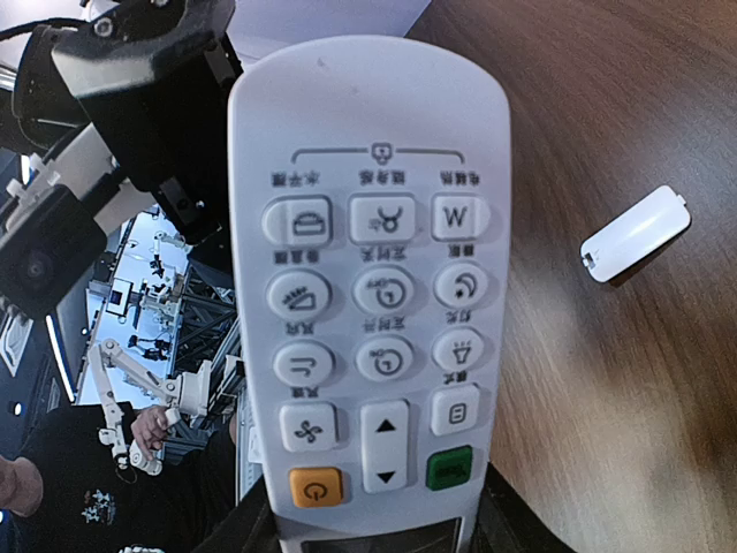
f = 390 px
For this image, determine the depth of the surface at 454,45. Tell me briefly.
=> The camera is 37.9 centimeters from the surface at 454,45.
Between the surface at 534,400 and the surface at 131,334, which is at greater depth? Tell me briefly.
=> The surface at 131,334, I'd say.
Pick the farther one: the surface at 311,449 or the surface at 182,315. Tell me briefly.
=> Probably the surface at 182,315.
For this image, determine the depth of the surface at 660,522. Tell me briefly.
=> 11.5 centimeters or so.
distance camera the surface at 146,142
Tell me briefly.
=> It's 12.5 centimeters away.
